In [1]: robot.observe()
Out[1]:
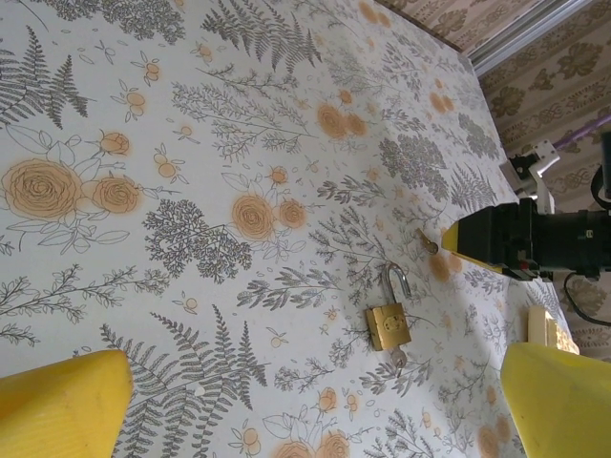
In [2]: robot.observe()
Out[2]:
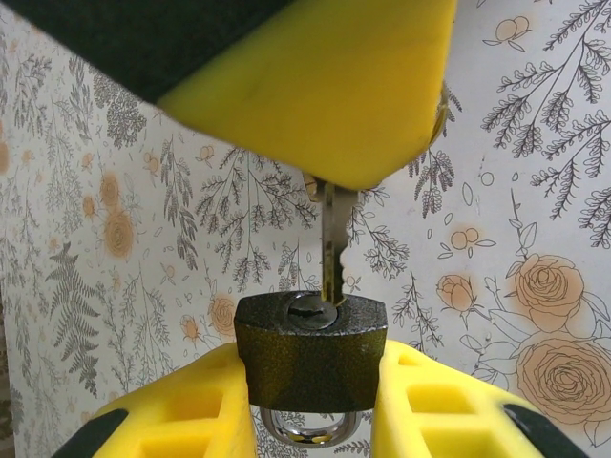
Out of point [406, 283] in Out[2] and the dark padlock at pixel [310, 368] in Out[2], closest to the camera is the dark padlock at pixel [310, 368] in Out[2].
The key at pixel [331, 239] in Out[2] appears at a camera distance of 7.1 centimeters.
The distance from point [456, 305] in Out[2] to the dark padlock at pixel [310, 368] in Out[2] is 13.1 centimeters.
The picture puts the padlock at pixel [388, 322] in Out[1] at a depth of 34.8 centimeters.
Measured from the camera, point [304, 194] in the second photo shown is 23.1 centimeters away.
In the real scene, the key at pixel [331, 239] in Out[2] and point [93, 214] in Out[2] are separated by 35.7 centimeters, point to point.
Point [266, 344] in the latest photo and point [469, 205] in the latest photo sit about 14.1 centimeters from each other.
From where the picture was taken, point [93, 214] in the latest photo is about 35.7 centimeters away.
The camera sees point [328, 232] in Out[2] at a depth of 7.1 centimeters.
